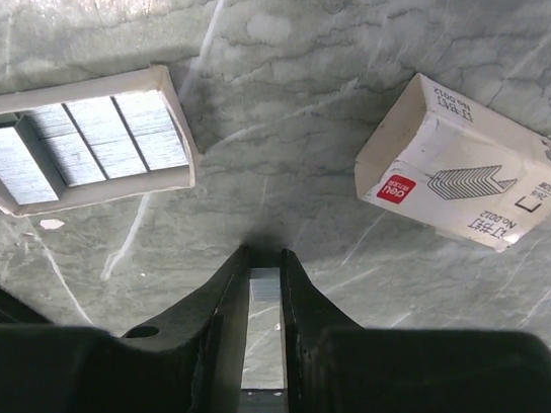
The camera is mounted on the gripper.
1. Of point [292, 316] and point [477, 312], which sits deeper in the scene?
point [477, 312]
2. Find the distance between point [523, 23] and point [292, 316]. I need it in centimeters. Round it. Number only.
9
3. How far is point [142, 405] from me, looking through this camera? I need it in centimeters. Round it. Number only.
4
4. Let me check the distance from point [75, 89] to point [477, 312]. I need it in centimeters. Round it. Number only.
18
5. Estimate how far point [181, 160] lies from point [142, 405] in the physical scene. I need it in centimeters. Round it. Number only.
8
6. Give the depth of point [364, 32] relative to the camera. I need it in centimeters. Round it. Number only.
10
